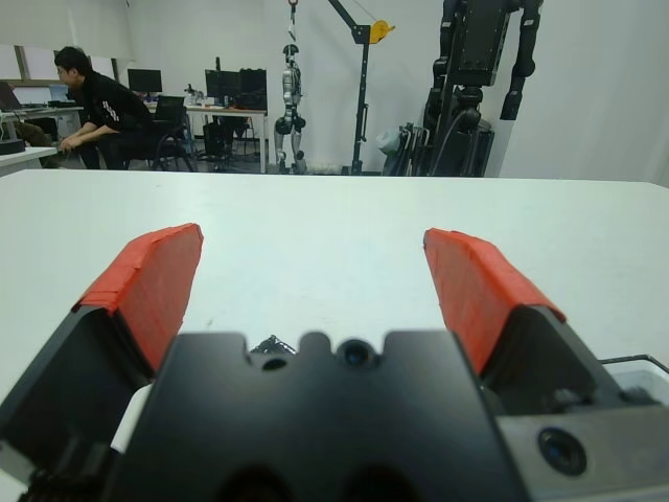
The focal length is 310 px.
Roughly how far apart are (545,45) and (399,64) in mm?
1010

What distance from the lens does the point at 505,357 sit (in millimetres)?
80

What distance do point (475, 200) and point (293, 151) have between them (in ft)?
7.57

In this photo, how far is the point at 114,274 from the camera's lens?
80 mm

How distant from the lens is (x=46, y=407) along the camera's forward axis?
0.06 m

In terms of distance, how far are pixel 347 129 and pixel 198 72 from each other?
65.28 inches

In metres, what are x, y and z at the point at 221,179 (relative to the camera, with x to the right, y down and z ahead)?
(-0.195, -0.175, 0.656)

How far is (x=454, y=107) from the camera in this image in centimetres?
175.6

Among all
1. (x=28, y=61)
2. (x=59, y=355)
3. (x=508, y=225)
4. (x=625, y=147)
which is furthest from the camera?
(x=28, y=61)

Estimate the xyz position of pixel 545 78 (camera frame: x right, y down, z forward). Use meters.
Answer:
(1.546, -1.235, 2.077)

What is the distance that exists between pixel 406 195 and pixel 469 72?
1355 millimetres

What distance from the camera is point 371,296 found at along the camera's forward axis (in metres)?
0.28

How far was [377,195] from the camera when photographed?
0.60m

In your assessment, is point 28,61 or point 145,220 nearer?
point 145,220

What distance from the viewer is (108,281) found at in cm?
7.7

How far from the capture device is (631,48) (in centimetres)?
187.5

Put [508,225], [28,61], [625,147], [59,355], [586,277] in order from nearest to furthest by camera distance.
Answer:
[59,355] < [586,277] < [508,225] < [625,147] < [28,61]

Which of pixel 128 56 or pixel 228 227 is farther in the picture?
pixel 128 56

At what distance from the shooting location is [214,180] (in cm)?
64.2

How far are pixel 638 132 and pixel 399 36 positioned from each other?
5.991ft

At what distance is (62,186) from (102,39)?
144.71 inches

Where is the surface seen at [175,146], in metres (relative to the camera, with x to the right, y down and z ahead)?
(-1.136, -0.945, 2.559)

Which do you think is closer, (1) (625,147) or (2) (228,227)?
(2) (228,227)
